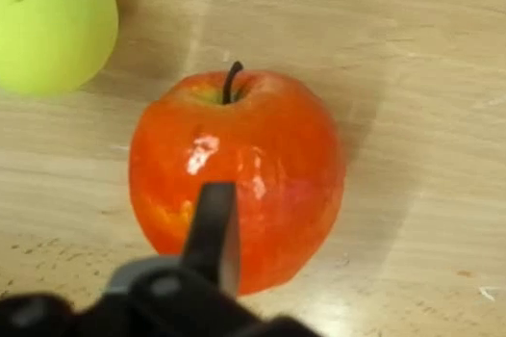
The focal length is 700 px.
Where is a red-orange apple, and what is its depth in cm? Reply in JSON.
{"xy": [251, 146], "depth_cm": 22.8}
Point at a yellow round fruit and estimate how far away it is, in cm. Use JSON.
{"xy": [29, 16], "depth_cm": 24.2}
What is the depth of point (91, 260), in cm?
33.7
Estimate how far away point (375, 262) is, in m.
0.307
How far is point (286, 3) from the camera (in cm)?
27.9
